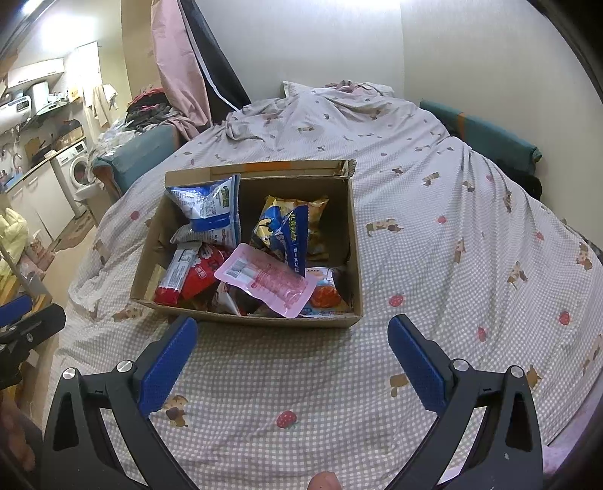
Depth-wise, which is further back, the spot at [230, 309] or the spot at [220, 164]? the spot at [220, 164]
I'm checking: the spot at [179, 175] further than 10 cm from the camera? yes
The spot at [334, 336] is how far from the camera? 26.9 cm
